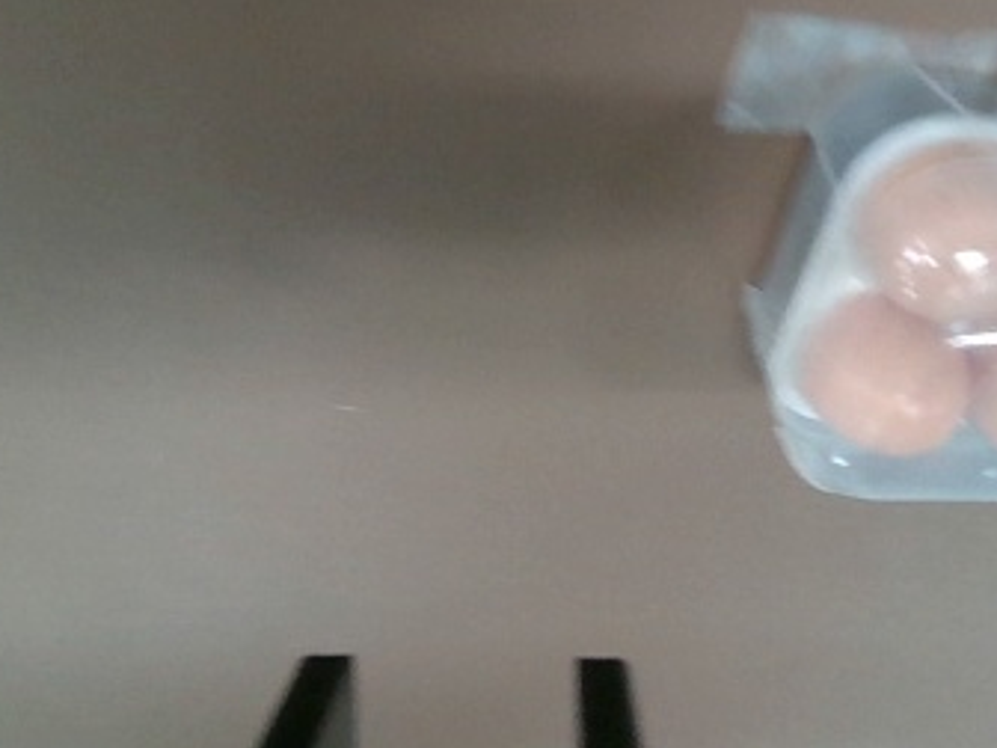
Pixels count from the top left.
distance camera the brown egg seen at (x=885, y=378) About 289 millimetres
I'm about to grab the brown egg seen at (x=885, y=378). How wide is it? About 43 millimetres
